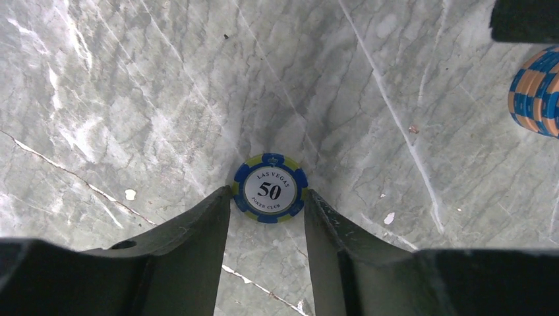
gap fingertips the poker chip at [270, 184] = 6 millimeters.
